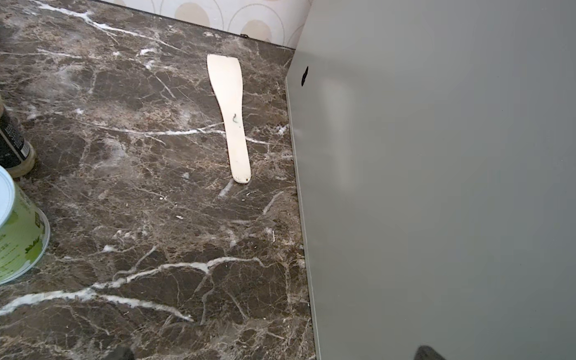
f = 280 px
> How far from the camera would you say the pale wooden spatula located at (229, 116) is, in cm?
The depth is 38.0 centimeters.
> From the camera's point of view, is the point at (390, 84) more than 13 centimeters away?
yes
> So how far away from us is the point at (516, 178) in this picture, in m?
It's 0.121 meters away.
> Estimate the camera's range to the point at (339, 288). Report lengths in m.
It's 0.236 meters away.
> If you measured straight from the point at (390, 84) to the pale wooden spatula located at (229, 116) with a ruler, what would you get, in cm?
Around 23.0 centimeters.
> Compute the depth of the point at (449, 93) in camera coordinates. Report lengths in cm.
15.8 centimeters, roughly.
